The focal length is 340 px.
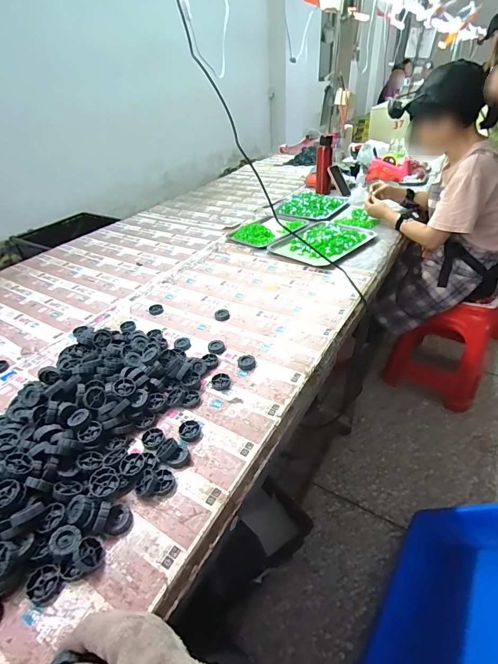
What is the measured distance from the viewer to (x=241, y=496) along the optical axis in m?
0.54

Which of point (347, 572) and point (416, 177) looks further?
point (416, 177)

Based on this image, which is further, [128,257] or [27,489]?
[128,257]

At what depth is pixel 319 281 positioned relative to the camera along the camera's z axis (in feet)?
3.42

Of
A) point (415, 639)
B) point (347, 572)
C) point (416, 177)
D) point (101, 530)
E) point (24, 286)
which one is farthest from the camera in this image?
point (416, 177)

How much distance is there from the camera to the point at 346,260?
1.12 m

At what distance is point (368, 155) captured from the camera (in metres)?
1.87

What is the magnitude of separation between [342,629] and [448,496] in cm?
56.5

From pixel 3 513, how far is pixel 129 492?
6.64 inches

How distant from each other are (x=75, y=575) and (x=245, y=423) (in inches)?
12.81

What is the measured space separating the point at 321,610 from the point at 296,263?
104.7cm

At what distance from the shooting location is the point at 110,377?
70.7 cm

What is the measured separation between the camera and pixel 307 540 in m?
1.13

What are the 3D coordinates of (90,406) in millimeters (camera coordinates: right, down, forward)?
(-297, 140, 642)

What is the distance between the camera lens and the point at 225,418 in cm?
65.2

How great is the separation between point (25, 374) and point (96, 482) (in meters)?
0.45

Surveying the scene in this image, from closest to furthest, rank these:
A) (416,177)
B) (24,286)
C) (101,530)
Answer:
1. (101,530)
2. (24,286)
3. (416,177)

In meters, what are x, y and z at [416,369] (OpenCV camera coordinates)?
(0.758, 0.172, 1.554)

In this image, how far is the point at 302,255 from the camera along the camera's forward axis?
3.876 ft

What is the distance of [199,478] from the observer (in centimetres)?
55.7

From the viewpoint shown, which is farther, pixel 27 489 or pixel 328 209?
pixel 328 209

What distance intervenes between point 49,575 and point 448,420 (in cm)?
148.8

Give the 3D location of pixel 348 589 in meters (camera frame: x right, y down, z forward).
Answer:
(0.297, 0.771, 1.025)
